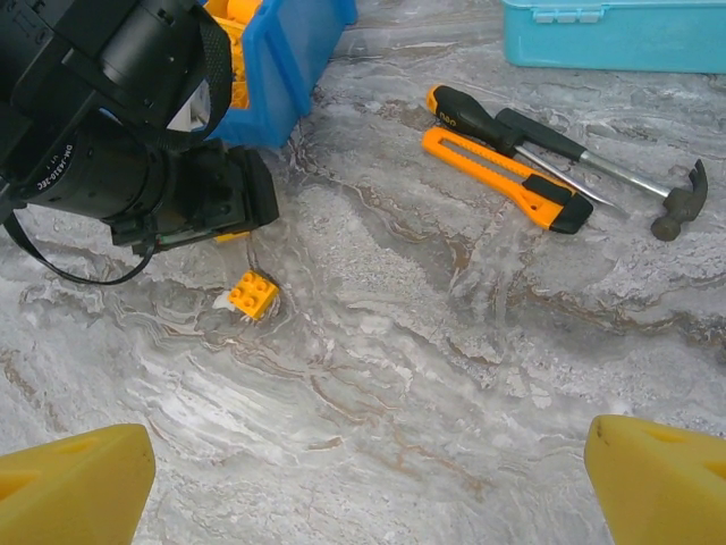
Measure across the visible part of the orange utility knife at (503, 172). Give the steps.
True size ≈ 14.9 cm
Edges: (435, 127), (582, 225)
Size in pixels = √((582 - 435)² + (225 - 127)²) = 177 px
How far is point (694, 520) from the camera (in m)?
0.07
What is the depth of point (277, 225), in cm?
39.9
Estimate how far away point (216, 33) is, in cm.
21.0
